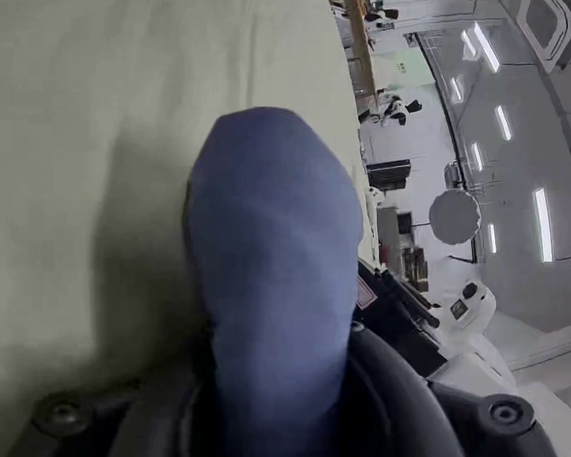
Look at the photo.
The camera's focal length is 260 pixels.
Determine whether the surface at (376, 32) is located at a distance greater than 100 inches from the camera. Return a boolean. true
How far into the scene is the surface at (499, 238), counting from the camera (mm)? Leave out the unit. 4944
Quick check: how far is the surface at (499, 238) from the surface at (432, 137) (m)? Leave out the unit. 2.899
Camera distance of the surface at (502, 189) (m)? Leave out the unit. 4.856
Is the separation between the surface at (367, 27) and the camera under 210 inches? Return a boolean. true
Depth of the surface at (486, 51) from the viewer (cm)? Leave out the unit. 337.0
